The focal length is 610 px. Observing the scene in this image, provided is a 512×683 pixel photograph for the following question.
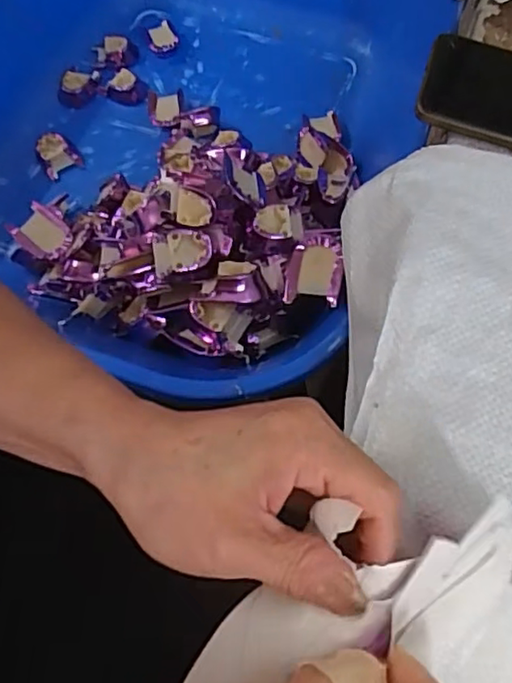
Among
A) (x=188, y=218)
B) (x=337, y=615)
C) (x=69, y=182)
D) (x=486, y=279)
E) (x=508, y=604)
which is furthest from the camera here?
(x=69, y=182)

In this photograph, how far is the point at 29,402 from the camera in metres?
0.264

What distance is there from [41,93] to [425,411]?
1.950 feet

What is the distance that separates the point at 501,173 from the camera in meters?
0.333

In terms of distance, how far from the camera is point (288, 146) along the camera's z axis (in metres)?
0.662

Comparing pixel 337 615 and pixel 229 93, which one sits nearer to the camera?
pixel 337 615

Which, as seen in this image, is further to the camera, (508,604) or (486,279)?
(486,279)

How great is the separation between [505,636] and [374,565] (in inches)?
3.09

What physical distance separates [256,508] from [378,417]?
9.3 cm

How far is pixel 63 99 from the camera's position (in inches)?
27.16

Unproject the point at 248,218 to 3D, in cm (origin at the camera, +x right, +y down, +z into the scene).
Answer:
(-0.5, -9.6, 46.2)

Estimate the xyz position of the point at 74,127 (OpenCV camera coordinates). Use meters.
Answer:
(-0.206, -0.247, 0.691)

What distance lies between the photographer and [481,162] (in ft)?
1.105

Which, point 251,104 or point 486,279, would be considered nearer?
point 486,279

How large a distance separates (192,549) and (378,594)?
66 millimetres

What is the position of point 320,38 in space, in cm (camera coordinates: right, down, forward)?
(7.9, -38.2, 70.7)

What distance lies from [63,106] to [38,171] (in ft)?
0.282

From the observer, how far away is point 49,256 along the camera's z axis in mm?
587

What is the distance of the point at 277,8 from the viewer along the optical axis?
0.708 m

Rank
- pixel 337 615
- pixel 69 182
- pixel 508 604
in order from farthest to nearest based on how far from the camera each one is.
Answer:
1. pixel 69 182
2. pixel 508 604
3. pixel 337 615

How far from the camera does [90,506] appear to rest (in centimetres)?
44.1

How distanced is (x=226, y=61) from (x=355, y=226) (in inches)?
18.14

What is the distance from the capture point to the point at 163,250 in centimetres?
44.8
